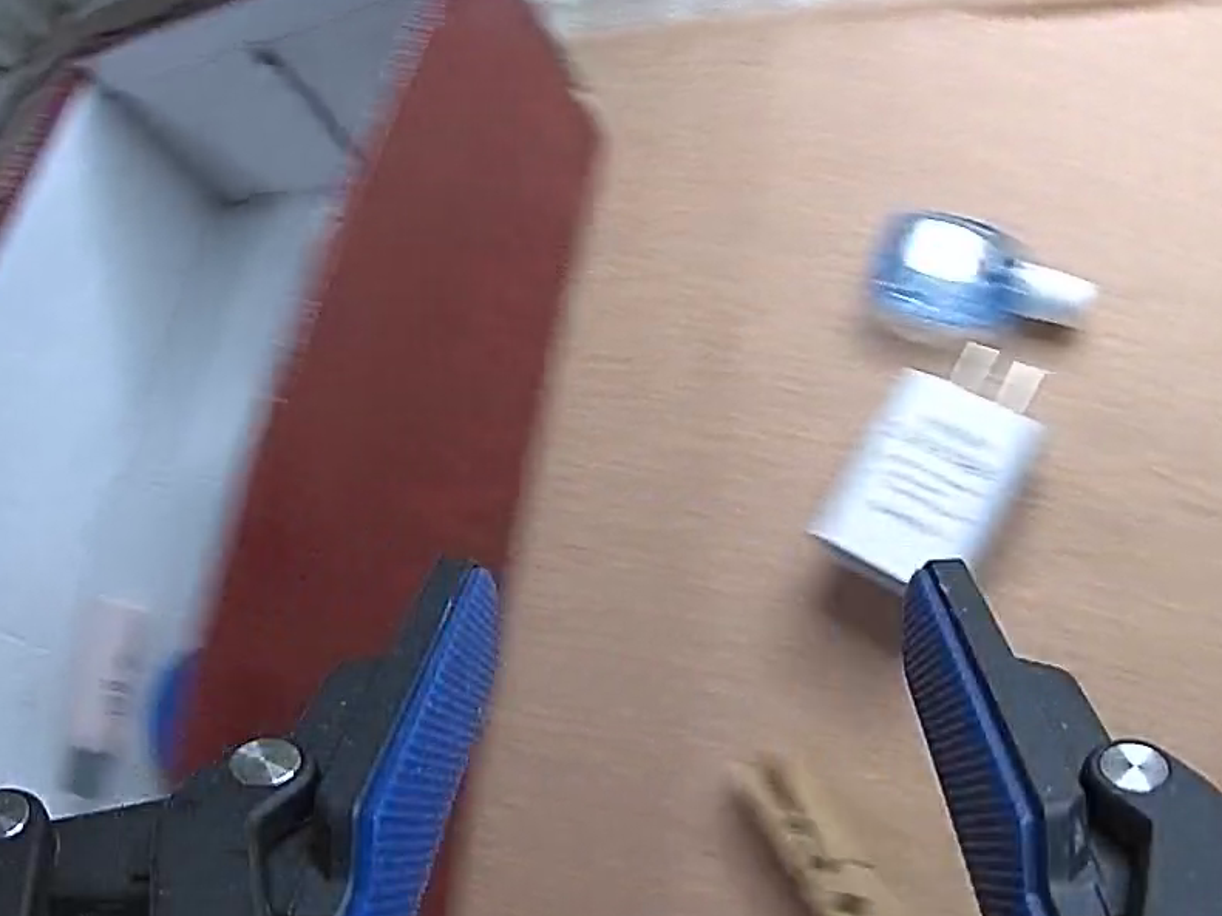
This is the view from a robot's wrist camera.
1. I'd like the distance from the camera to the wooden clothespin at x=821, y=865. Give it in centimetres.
18.7cm.
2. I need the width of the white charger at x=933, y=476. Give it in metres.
0.039m.
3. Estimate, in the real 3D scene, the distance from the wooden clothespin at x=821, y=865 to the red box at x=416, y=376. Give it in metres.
0.146m.
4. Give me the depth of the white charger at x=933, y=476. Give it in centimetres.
21.0cm.
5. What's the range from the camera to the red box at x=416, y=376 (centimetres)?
21.7cm.
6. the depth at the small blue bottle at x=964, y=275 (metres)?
0.244m.
